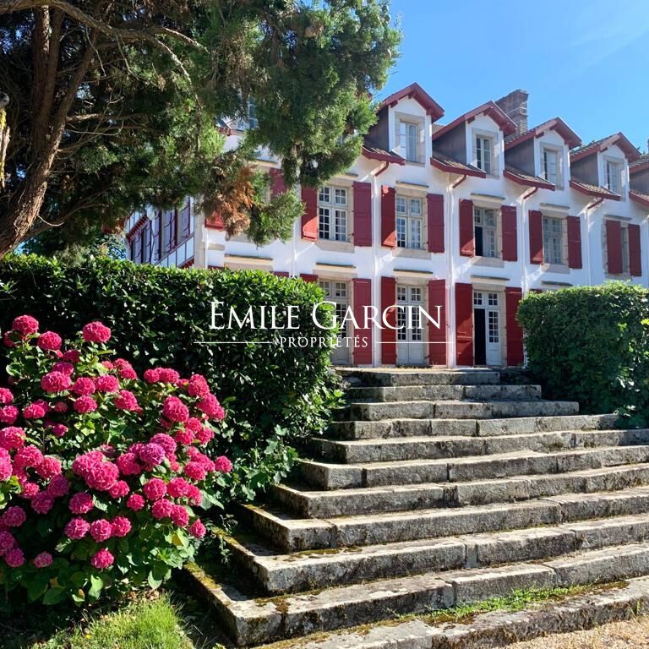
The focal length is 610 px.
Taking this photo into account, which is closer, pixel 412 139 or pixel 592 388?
pixel 592 388

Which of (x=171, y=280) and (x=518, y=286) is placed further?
(x=518, y=286)

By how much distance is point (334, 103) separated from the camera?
4.83 metres

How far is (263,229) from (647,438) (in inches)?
192

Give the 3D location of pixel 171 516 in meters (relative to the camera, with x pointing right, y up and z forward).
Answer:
(-0.86, -1.07, 3.41)

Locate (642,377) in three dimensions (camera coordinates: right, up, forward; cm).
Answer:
(389, -65, 747)

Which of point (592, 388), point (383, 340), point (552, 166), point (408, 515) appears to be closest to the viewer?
point (408, 515)

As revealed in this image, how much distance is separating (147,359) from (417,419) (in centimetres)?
264

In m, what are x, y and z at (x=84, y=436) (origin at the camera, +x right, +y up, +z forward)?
(-1.45, -0.67, 3.68)

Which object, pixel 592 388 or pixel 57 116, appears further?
pixel 592 388

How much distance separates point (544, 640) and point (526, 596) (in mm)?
386

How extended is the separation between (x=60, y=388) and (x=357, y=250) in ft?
39.8

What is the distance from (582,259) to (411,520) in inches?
641

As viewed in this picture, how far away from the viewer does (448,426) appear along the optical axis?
5.99m

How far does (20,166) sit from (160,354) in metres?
2.95

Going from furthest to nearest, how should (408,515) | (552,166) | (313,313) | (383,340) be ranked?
(552,166)
(383,340)
(313,313)
(408,515)

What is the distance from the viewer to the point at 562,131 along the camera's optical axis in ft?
61.1

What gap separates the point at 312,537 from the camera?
161 inches

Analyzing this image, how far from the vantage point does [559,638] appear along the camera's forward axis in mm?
3602

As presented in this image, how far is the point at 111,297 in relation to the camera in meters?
4.90

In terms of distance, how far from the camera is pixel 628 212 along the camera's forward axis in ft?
64.6

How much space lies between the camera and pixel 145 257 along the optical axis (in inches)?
749

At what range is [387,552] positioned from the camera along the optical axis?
13.2 feet
